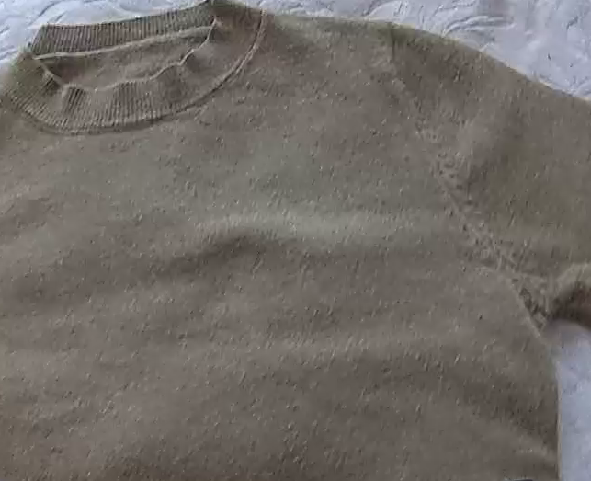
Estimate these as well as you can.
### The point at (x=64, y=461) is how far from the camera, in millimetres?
232mm.

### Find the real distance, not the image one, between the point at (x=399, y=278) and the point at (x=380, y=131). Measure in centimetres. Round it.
9cm.

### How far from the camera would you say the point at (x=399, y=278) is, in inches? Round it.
11in.

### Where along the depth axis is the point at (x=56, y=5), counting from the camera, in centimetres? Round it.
38cm.

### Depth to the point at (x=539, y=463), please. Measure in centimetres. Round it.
23cm.

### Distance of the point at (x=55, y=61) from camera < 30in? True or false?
True.

